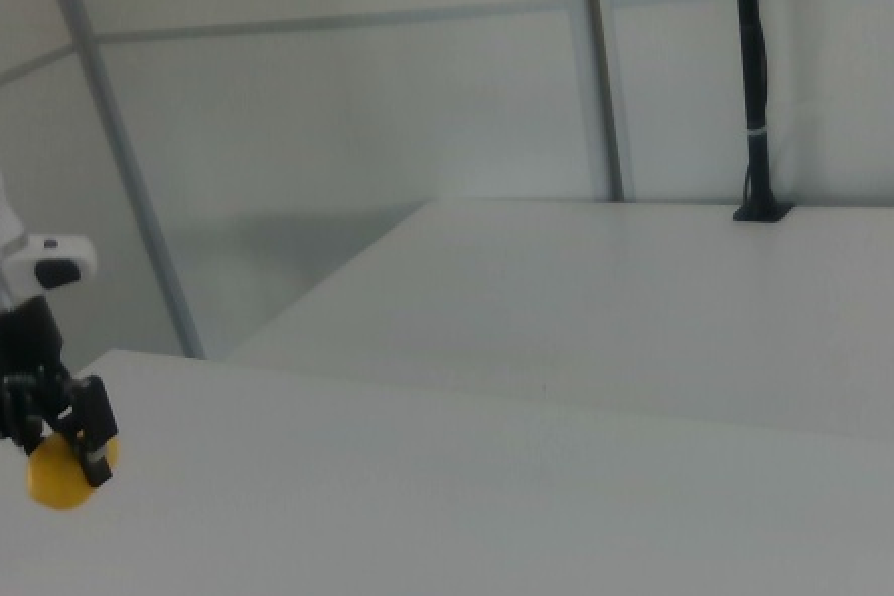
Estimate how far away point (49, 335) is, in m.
1.012
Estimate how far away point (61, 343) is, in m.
1.030
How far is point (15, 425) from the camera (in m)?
1.060
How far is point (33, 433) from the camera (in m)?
1.089
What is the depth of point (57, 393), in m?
1.020
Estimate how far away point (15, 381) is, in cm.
103.5
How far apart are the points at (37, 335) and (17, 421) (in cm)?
9.8
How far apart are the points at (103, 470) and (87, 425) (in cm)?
5.9
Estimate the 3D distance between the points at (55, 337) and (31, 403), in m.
0.060
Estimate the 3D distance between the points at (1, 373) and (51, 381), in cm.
3.9
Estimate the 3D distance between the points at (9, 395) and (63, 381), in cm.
5.6
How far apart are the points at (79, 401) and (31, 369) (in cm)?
5.0
